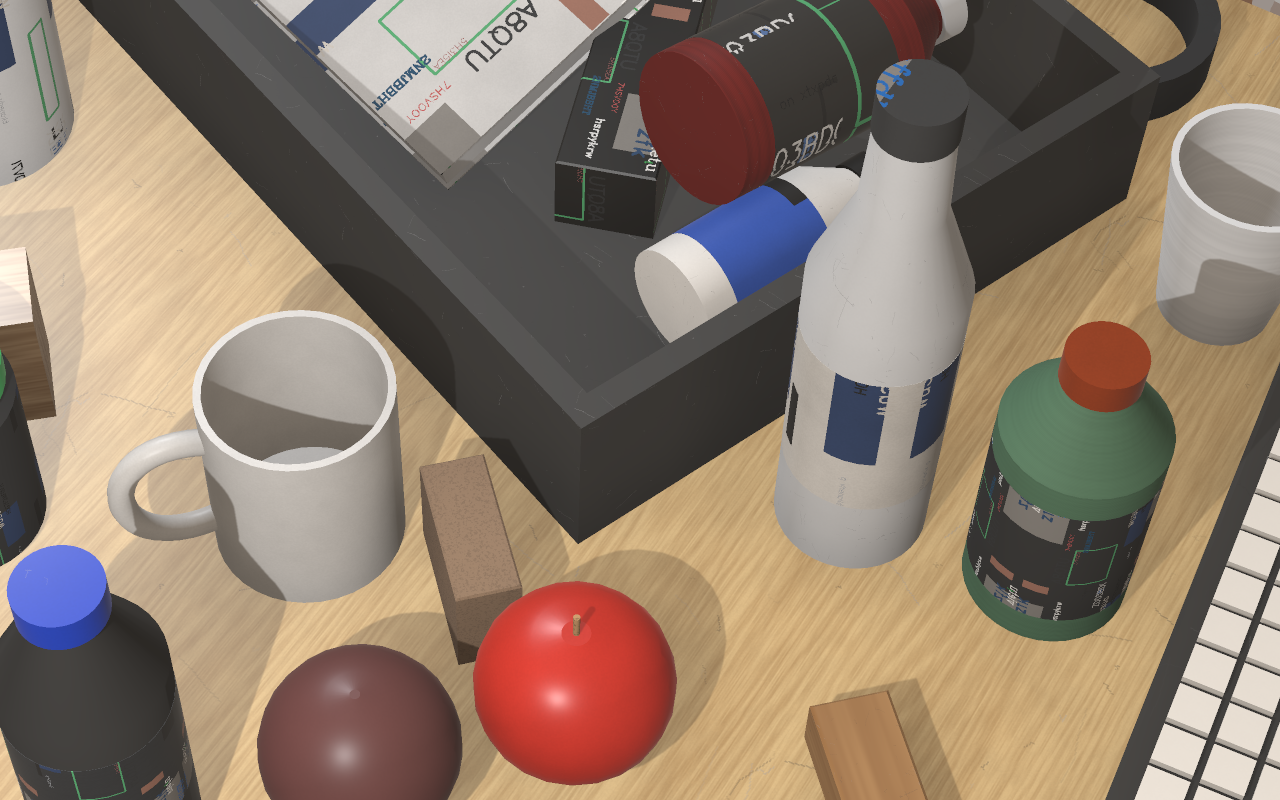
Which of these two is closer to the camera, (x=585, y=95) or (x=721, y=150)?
(x=721, y=150)

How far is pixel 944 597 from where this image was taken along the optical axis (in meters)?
0.969

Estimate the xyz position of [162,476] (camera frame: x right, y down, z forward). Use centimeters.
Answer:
(-18.7, 3.0, 99.0)

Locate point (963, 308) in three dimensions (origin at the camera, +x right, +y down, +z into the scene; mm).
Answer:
(112, -32, 872)

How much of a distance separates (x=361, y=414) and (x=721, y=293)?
150 millimetres

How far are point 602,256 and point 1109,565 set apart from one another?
0.864 feet

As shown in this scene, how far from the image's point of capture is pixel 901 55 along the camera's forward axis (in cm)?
102.5

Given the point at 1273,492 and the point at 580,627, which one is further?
the point at 1273,492

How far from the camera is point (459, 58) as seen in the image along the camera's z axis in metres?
1.078

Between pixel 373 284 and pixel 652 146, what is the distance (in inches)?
5.15

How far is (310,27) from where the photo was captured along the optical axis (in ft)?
3.572

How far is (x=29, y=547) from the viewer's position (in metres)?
0.968

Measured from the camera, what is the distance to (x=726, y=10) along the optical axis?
45.46 inches

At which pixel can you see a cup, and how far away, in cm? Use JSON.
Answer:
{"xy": [1213, 249], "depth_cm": 99.6}

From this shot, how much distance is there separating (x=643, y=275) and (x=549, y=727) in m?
0.228

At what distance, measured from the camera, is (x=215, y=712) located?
92.7 cm

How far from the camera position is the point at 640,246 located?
106.7 centimetres
